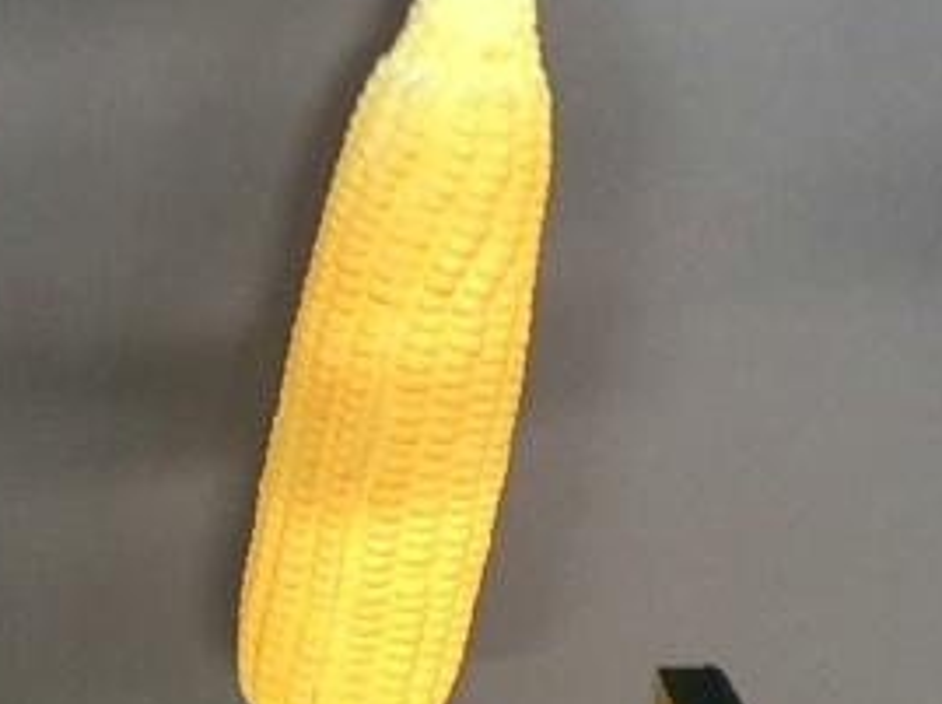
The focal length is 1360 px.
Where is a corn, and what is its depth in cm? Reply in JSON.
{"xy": [404, 366], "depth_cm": 26.2}
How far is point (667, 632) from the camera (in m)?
0.321
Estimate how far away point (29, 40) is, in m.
0.281
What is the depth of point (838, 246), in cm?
29.1
